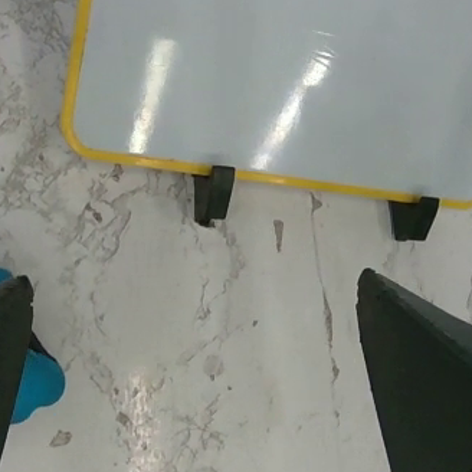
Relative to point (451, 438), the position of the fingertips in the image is higher.
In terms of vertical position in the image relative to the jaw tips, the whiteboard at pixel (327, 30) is further up.
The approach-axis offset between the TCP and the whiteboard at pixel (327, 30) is 196 mm.
